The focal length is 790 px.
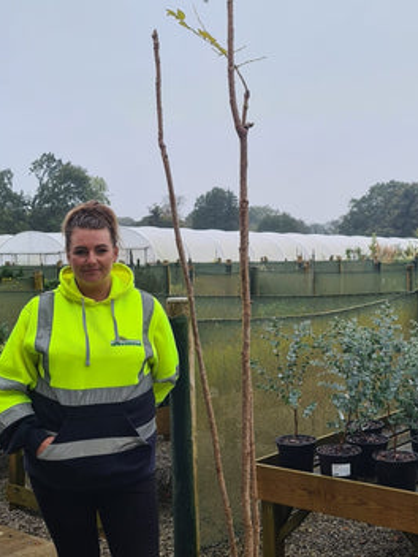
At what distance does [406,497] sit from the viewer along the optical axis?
2.86 metres

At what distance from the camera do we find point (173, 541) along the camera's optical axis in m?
4.07

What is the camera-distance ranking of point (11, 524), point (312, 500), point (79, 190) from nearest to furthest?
point (312, 500)
point (11, 524)
point (79, 190)

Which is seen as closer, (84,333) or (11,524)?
(84,333)

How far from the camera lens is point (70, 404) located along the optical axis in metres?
2.25

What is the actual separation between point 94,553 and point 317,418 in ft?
7.91

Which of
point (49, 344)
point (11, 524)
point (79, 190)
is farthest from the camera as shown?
point (79, 190)

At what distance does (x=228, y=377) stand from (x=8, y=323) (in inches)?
158

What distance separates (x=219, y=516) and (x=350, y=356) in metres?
1.07

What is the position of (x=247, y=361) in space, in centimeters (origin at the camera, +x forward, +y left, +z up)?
(239, -12, -25)

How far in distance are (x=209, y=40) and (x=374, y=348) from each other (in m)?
1.99

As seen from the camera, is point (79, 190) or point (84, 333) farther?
point (79, 190)

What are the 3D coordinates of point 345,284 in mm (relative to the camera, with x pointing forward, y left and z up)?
(10377, -1824, -73)

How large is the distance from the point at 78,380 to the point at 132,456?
10.5 inches

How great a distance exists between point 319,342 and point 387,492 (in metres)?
1.10

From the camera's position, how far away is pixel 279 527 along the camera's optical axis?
10.9 feet

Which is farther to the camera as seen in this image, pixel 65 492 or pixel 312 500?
pixel 312 500

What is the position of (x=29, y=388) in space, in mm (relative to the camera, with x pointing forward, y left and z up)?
(2356, 521, -318)

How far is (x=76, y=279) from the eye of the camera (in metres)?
2.31

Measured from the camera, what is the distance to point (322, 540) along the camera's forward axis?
413 cm

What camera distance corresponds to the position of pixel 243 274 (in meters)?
2.29

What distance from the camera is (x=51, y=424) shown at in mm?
2292

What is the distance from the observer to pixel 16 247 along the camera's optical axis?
3343 centimetres
